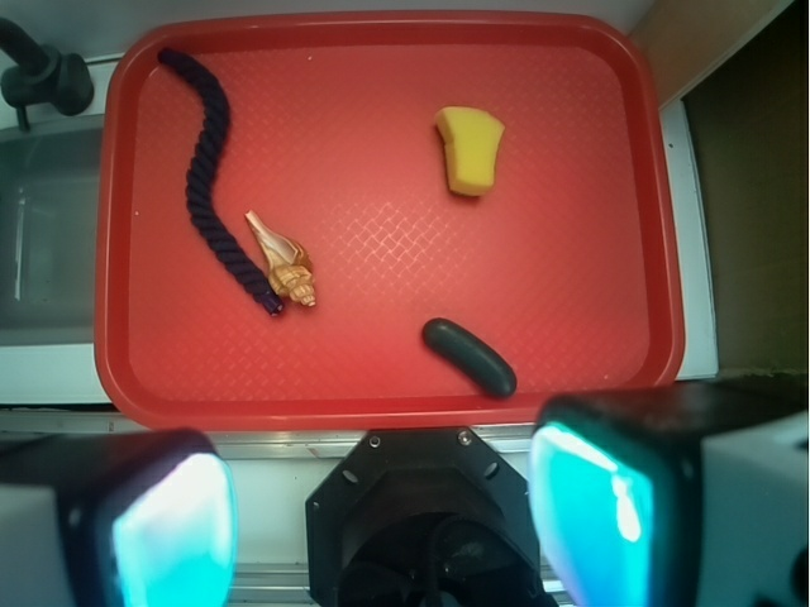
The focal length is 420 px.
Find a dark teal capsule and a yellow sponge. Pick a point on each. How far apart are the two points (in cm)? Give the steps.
Dark teal capsule: at (470, 357), depth ≈ 27.1 cm
Yellow sponge: at (470, 152), depth ≈ 27.6 cm
Difference across the image ≈ 13.6 cm
Depth difference = 27.6 − 27.1 = 0.5 cm
Total distance = √(difference across the image² + depth difference²) = √(13.6² + 0.5²) = 13.6 cm
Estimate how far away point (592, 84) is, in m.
0.31
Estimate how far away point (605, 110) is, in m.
0.31
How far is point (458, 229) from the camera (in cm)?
29.5
